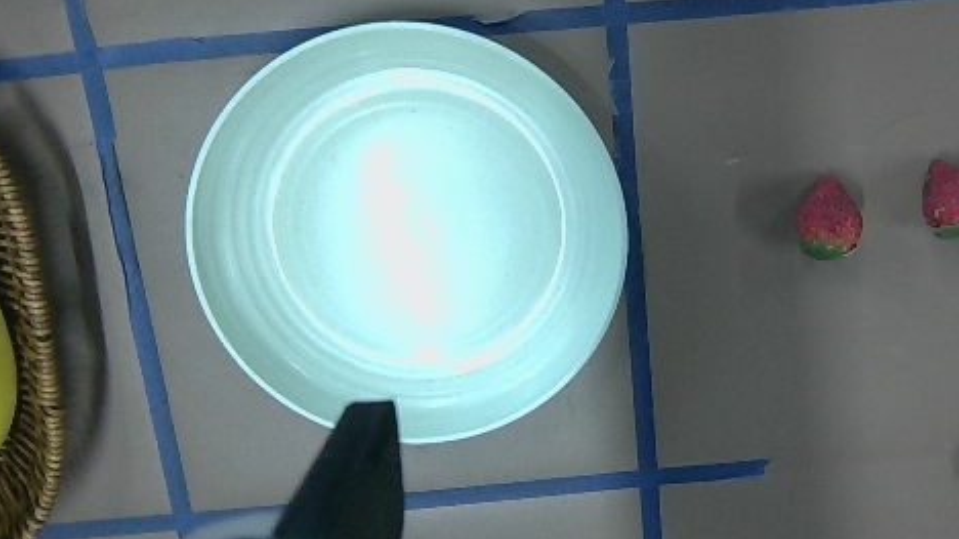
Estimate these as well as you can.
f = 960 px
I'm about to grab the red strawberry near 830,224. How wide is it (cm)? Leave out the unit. 2.9
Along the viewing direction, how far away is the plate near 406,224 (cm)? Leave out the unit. 44.9
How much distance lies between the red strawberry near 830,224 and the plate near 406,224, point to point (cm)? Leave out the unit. 19.6
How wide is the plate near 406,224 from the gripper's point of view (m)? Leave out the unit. 0.197
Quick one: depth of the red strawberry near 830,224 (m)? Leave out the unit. 0.436
